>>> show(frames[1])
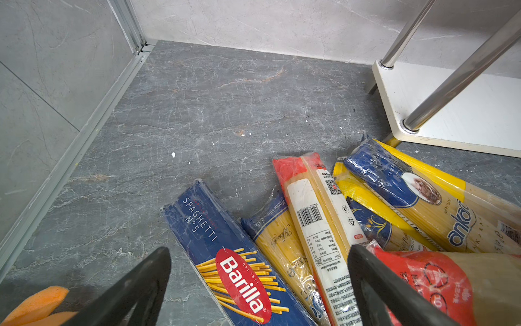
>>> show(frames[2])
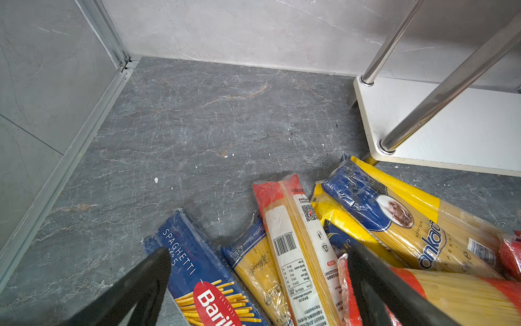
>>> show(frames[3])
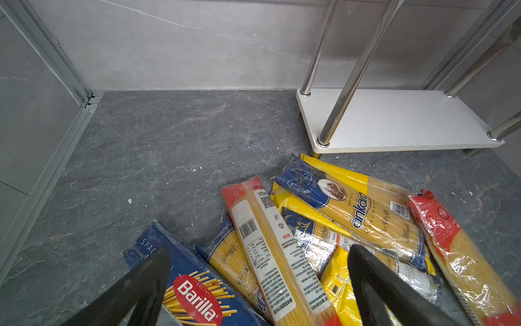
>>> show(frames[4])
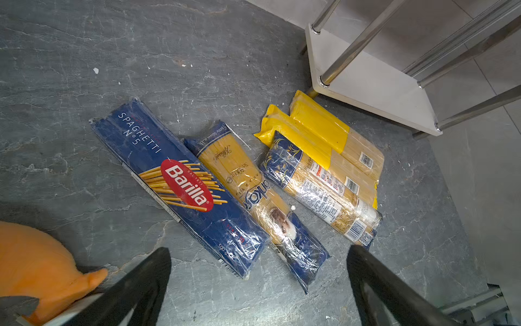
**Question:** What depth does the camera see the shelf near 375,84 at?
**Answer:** 0.49 metres

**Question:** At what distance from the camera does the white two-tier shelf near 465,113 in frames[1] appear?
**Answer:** 0.33 metres

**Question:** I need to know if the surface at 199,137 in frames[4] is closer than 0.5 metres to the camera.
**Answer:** Yes

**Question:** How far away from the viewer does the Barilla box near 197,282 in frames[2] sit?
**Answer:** 0.22 metres

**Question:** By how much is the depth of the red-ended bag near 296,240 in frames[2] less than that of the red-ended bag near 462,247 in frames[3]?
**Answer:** 0.07 metres

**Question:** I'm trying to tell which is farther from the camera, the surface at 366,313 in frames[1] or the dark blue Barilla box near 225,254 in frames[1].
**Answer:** The dark blue Barilla box near 225,254 in frames[1]

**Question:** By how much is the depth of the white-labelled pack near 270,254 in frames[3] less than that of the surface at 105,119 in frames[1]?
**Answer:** 0.08 metres

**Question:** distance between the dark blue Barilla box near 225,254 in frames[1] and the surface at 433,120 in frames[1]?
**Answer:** 0.39 metres

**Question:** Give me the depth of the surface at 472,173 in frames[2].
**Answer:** 0.38 metres

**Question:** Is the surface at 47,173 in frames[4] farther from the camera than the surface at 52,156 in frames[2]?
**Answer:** No

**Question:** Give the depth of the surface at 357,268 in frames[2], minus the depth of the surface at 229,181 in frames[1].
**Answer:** -0.22 metres

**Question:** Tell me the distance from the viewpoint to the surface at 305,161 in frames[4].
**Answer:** 0.33 metres

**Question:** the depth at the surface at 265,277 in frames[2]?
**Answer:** 0.24 metres

